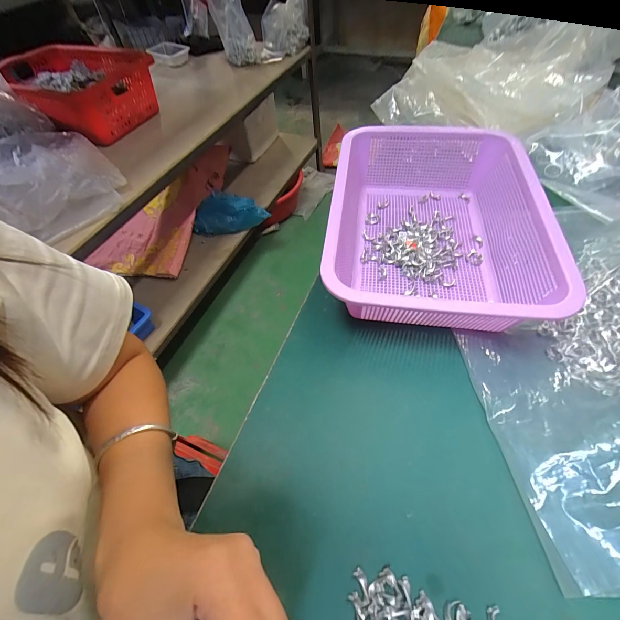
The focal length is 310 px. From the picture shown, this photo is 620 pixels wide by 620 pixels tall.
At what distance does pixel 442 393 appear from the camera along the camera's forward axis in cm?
30.0

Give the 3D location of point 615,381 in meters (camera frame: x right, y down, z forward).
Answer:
(0.282, 0.066, 0.291)

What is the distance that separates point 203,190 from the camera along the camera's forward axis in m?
1.312

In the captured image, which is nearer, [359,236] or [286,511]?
[286,511]

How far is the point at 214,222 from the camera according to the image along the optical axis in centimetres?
115.8

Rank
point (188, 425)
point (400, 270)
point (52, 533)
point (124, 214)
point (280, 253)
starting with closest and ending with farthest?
point (52, 533)
point (400, 270)
point (124, 214)
point (188, 425)
point (280, 253)

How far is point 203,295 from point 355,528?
3.199 ft

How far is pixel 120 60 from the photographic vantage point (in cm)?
79.6

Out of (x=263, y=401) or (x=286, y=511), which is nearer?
(x=286, y=511)

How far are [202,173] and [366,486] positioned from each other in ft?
4.246

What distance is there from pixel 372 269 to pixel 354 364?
0.417ft

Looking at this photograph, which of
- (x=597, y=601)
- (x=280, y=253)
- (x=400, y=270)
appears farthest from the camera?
(x=280, y=253)

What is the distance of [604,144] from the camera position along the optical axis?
0.441 m

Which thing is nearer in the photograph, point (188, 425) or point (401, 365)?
point (401, 365)

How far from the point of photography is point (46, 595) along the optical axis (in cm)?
15.9

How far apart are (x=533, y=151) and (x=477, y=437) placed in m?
0.437

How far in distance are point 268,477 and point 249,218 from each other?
102.0 cm

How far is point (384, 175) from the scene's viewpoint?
1.496ft

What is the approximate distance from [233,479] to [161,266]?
0.979 metres

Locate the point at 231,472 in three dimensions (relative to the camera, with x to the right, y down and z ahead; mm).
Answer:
(-67, 138, 267)

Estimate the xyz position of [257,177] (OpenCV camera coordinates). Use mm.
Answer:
(-211, -532, 1255)

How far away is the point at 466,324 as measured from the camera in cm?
31.8

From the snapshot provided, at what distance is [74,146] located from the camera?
31.47 inches
